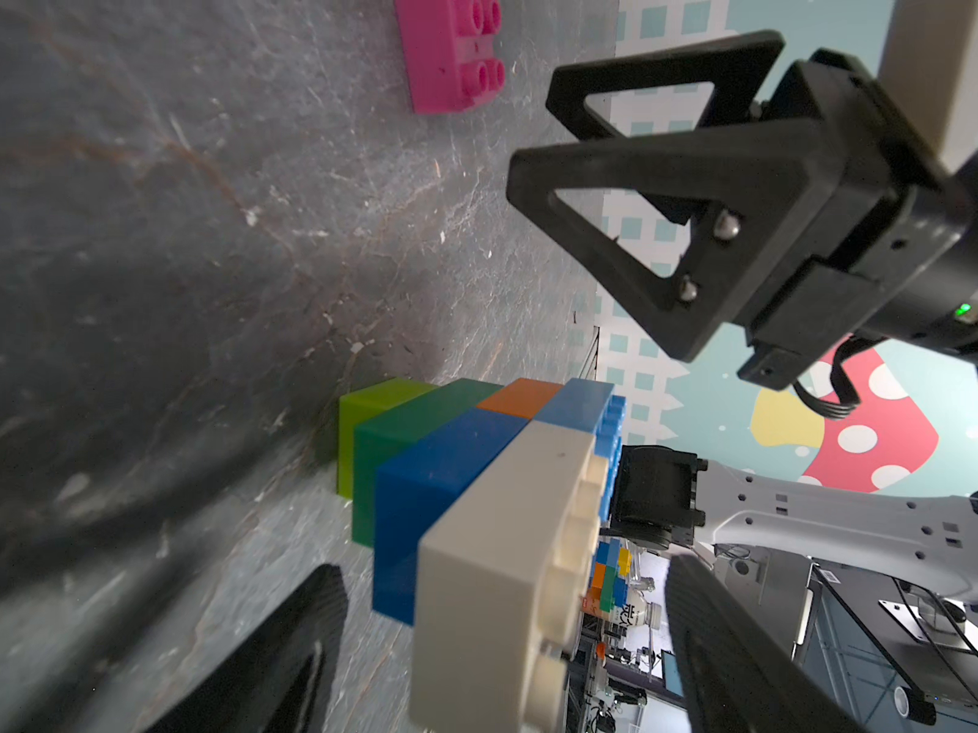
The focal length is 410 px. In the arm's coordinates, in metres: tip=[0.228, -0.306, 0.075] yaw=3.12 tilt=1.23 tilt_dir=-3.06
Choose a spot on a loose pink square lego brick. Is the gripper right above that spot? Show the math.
Loose pink square lego brick: at (454, 58)
Going straight down, the gripper lands at: (290, 519)
Error right in the picture ≈ 0.075 m
Error up in the picture ≈ 0.117 m
Picture right, in the arm's axes = (cos(yaw), sin(yaw)) = (cos(3.12), sin(3.12)) = (-1.000, 0.022)
Picture up, in the arm's axes = (-sin(yaw), cos(yaw)) = (-0.022, -1.000)
Move = error right * picture right + error up * picture up = 0.075 * (-1.000, 0.022) + 0.117 * (-0.022, -1.000) = (-0.078, -0.115) m
Target = tip + move = (0.228, -0.306) + (-0.078, -0.115) = (0.150, -0.421) m
Distance to move = sqrt((-0.078)^2 + (-0.115)^2) = 0.139 m
Lined up (within 0.02 m)? 0.139 >= 0.02, so no
